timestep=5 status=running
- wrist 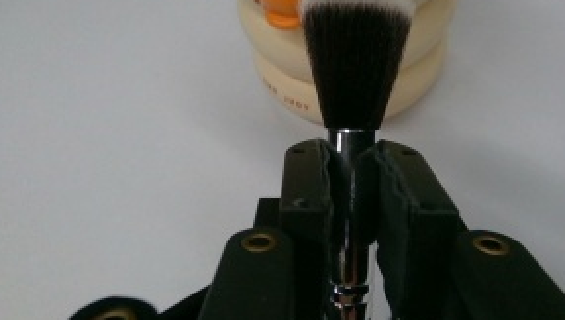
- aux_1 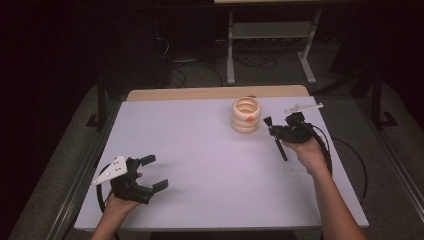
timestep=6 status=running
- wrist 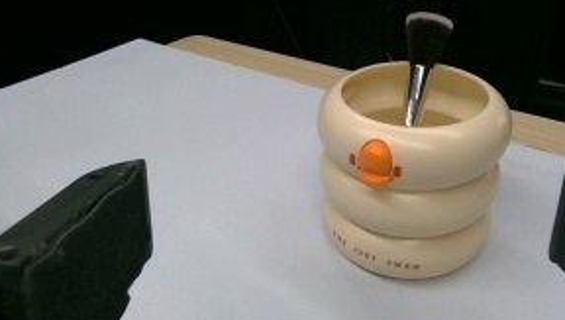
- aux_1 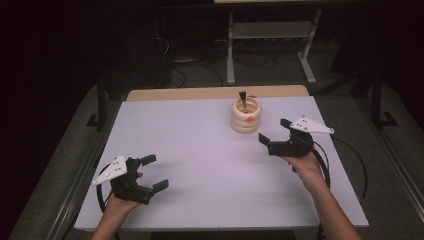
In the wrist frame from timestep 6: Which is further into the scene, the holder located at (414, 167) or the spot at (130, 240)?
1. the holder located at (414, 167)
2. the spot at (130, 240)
1.
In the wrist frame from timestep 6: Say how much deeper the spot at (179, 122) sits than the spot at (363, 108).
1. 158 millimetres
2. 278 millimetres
1.
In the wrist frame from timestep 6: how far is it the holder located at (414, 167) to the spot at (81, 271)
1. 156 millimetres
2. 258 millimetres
1.
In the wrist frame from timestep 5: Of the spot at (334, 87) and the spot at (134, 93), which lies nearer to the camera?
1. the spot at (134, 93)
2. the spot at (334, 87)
2.
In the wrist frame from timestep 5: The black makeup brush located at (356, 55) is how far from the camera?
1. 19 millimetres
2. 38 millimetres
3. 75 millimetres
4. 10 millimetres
3.
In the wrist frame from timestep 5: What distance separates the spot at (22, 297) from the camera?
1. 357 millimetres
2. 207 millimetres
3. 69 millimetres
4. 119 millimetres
2.
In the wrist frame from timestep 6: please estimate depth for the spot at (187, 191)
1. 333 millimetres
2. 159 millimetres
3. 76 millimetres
1.
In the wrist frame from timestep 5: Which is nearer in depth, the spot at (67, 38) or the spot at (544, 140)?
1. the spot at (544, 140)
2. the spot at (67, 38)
1.
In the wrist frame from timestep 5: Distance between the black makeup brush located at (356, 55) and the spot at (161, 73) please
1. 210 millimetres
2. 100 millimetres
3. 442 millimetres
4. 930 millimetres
1.
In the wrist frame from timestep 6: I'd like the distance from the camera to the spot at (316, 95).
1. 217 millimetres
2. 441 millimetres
2.
